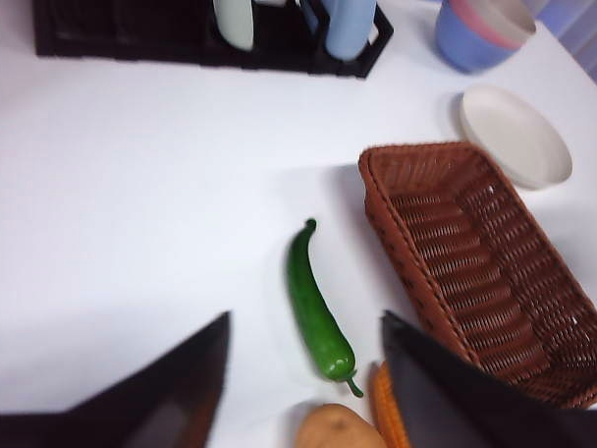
Which is closer to your fingertips, the cucumber or the basket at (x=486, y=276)? Reply in plain English. Answer: The cucumber — that one's closer.
